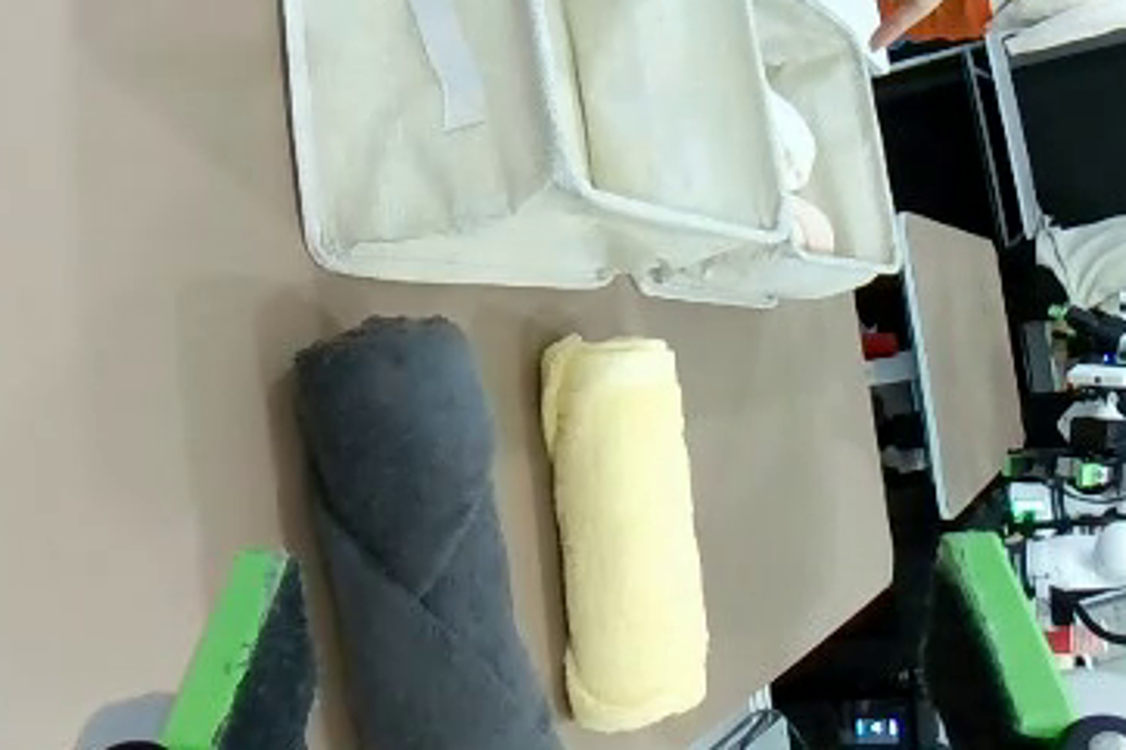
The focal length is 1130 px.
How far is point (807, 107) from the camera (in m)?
0.976
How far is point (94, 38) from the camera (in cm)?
39.4
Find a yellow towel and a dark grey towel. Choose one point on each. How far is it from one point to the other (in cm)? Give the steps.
Yellow towel: pixel (639, 642), depth ≈ 57.0 cm
Dark grey towel: pixel (452, 714), depth ≈ 40.9 cm
Gap in the image plane ≈ 8.1 cm
Depth gap = 57.0 - 40.9 = 16.1 cm
Distance = √(gap in the image plane² + depth gap²) = √(8.1² + 16.1²) = 18.0 cm
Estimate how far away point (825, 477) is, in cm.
104.3
